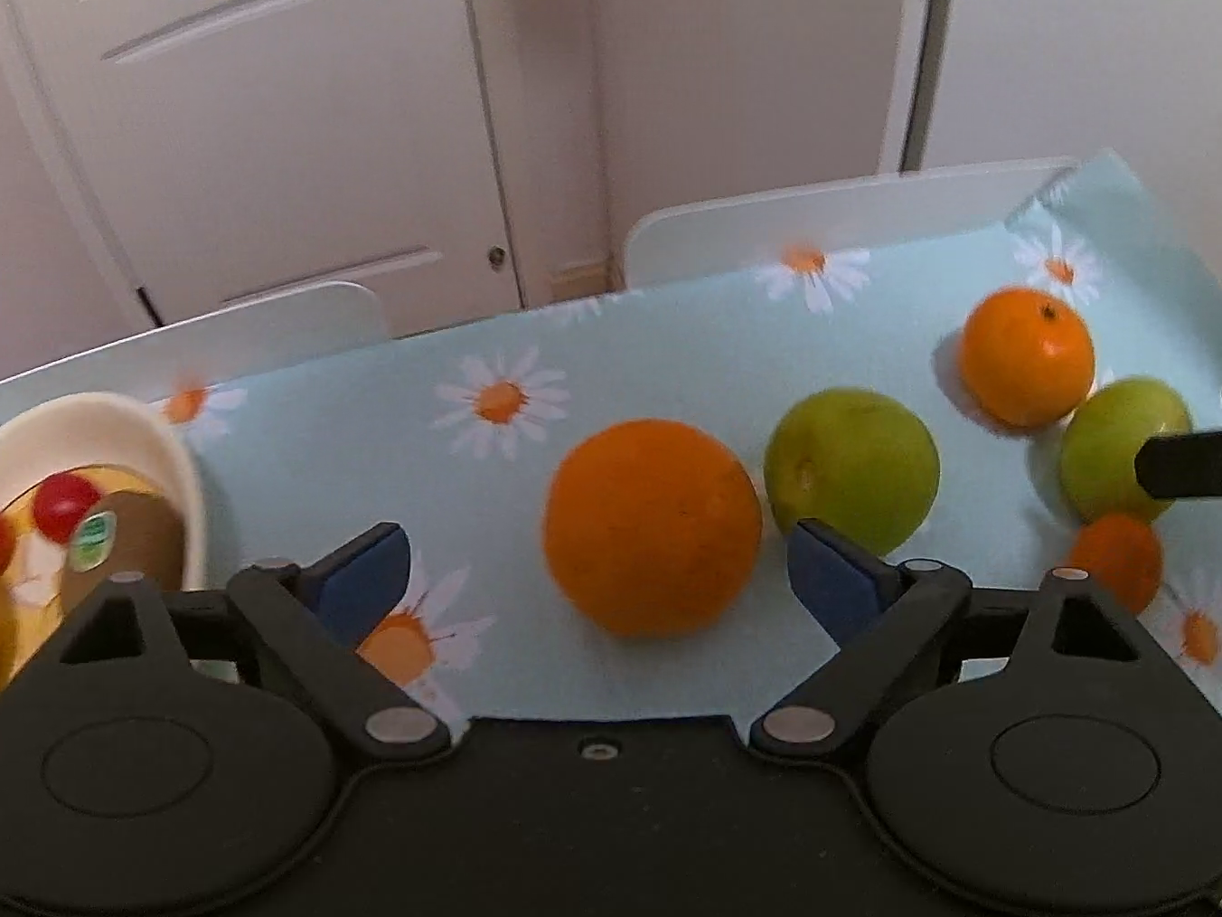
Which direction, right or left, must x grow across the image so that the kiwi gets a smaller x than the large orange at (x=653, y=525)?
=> right
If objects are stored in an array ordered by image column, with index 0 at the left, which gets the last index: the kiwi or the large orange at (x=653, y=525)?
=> the large orange
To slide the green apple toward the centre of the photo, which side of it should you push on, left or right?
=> right
